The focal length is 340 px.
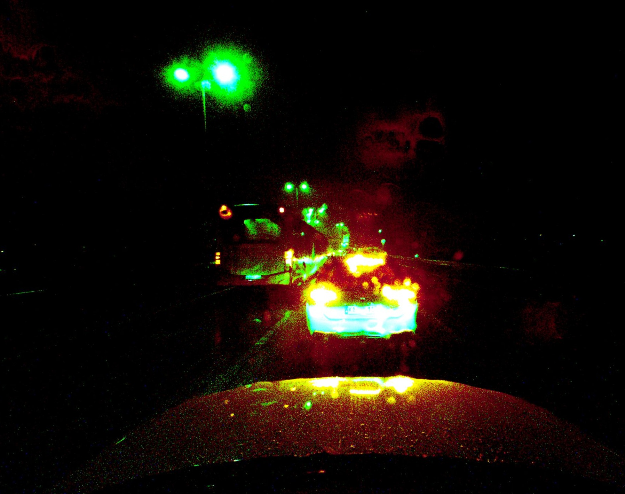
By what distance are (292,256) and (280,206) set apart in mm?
1652

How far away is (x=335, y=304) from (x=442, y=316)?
3.70 meters

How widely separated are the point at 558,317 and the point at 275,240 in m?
8.05

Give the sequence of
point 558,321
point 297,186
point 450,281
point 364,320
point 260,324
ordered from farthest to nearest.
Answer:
point 297,186, point 450,281, point 260,324, point 558,321, point 364,320

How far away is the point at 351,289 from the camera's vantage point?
4781 mm

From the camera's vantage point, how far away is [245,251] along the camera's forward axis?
1121 cm

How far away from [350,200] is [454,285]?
33.7ft

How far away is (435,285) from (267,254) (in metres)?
7.09

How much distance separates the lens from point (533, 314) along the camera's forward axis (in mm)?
7232

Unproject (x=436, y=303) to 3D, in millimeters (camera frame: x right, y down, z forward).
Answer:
(3428, 1557, 9083)

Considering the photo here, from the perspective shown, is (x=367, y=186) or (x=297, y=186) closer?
(x=367, y=186)

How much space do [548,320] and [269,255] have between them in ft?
25.8

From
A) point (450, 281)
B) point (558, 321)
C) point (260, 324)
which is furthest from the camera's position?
point (450, 281)

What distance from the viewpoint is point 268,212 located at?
11.2m

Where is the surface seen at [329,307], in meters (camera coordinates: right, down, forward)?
(0.24, 0.85, 4.83)

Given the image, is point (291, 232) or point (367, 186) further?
point (291, 232)

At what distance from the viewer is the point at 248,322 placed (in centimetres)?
1111

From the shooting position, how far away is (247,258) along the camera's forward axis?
36.8 feet

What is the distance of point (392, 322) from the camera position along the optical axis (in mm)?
4602

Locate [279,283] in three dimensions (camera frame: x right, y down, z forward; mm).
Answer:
(-1057, 1167, 11110)

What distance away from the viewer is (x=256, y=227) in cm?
1115

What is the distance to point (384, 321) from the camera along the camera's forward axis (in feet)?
15.3

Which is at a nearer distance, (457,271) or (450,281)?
(450,281)
